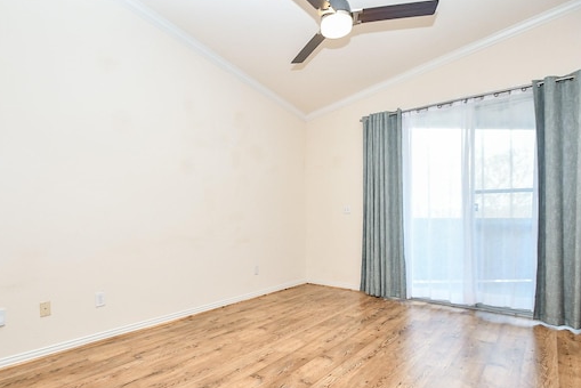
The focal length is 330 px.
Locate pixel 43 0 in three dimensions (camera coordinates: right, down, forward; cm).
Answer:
(-185, -145, 247)

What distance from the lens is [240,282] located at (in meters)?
3.95

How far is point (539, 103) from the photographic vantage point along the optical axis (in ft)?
10.7

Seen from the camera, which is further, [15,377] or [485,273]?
[485,273]

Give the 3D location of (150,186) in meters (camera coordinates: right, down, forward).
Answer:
(-1.32, -0.07, 3.06)

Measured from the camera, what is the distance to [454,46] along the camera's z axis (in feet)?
12.0

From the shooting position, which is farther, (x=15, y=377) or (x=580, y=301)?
(x=580, y=301)

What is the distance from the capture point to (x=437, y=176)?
153 inches

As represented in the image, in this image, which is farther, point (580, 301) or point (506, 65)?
point (506, 65)

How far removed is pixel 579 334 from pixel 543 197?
121 centimetres

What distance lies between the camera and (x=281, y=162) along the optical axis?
4.70 metres

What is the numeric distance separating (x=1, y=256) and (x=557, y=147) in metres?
4.61

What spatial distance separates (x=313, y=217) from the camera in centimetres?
502

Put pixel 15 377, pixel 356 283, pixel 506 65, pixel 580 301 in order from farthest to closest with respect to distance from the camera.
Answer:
pixel 356 283 → pixel 506 65 → pixel 580 301 → pixel 15 377

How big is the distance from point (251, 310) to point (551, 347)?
2631 mm

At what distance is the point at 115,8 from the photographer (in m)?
2.90

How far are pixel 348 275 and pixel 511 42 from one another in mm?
3191

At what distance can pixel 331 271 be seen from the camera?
477cm

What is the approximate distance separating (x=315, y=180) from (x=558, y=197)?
2.82 metres

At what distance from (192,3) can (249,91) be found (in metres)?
1.34

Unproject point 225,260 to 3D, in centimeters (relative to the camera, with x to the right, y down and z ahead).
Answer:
(-76, 78, 378)

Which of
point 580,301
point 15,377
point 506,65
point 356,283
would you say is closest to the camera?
point 15,377

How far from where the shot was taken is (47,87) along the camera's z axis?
2.45 metres
